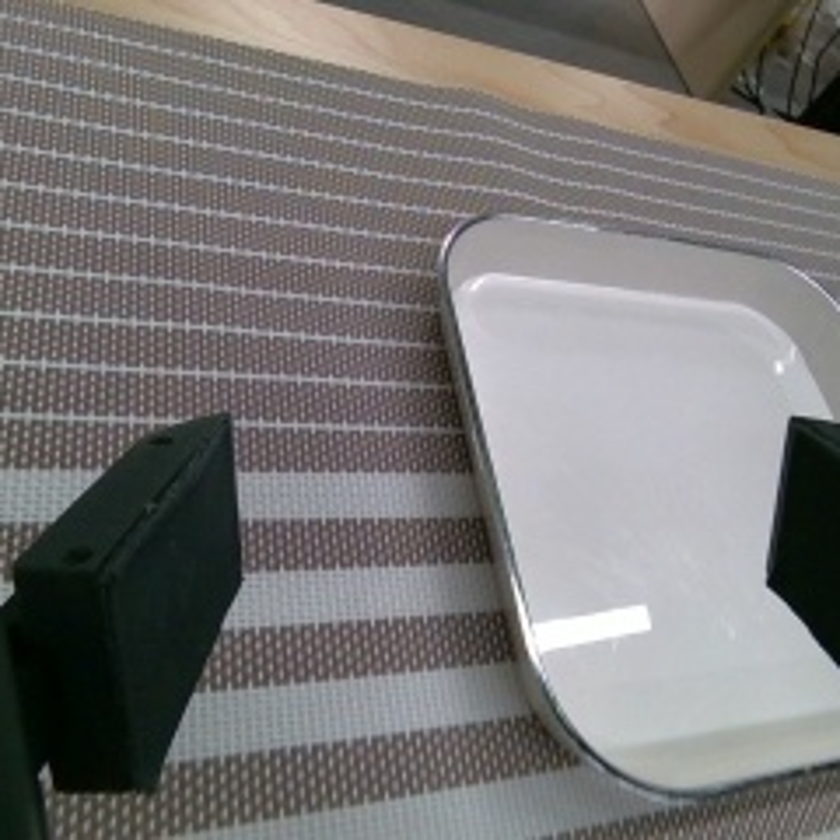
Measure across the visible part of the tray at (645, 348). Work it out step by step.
Physical size ≈ 15.1 cm
Opposite edges: (647, 240), (763, 774)
Size in pixels = √((763 - 647)² + (774 - 240)²) = 546 px
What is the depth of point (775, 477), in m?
0.228
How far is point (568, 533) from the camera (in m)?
0.189
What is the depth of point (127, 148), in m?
0.200
